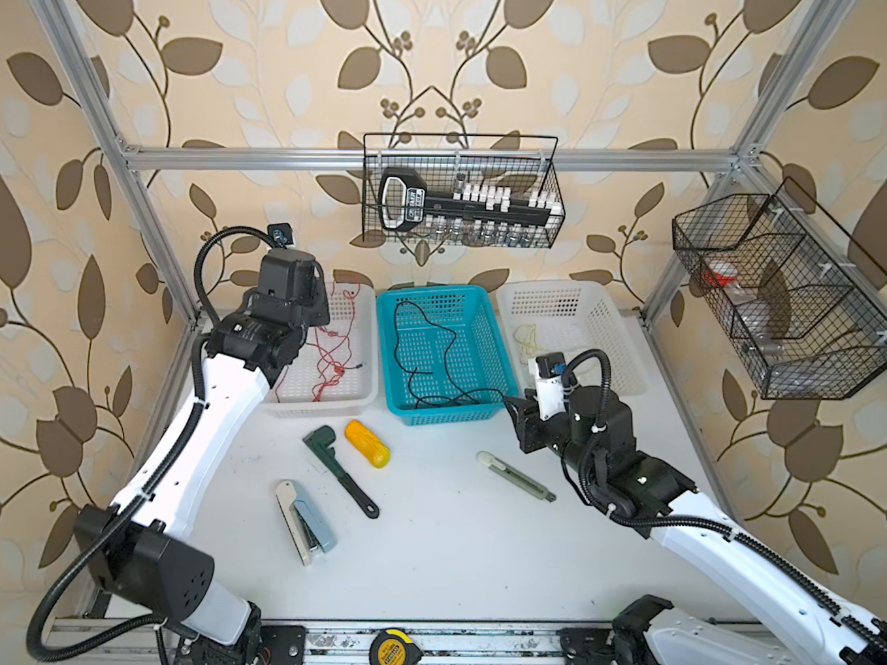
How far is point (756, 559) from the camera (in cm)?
46.7
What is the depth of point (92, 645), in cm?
43.6
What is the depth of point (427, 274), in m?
1.169
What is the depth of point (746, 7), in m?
0.754
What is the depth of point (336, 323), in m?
1.182
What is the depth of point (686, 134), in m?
0.906
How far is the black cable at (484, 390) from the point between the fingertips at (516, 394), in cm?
28.4
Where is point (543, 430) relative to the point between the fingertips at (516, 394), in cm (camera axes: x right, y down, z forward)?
1.0, 4.4, -10.6
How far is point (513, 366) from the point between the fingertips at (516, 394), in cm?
22.5
